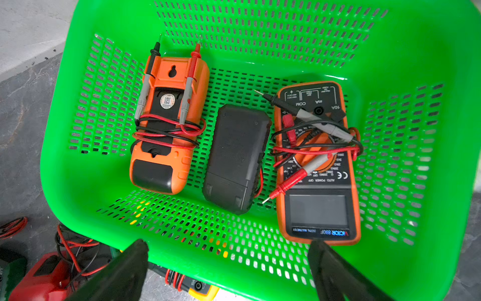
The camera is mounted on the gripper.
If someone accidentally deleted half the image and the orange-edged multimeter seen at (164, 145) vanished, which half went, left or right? Left.
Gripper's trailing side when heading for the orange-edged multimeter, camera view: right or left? Right.
